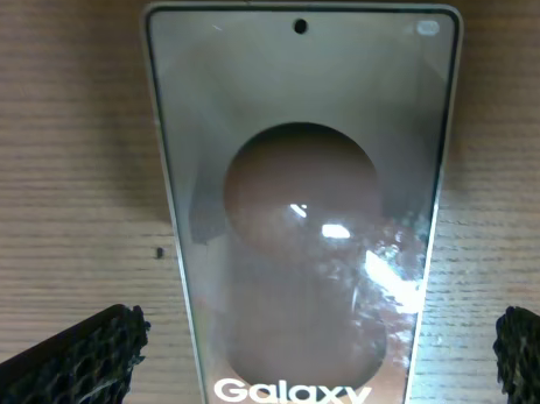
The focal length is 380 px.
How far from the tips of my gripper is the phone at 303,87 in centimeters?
6.1 cm
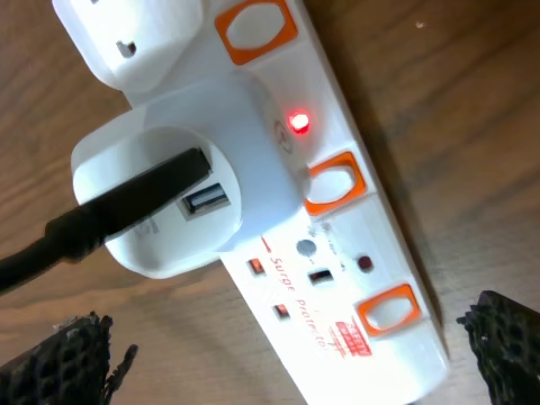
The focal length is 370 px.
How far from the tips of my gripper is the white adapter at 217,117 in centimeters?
5.7 cm
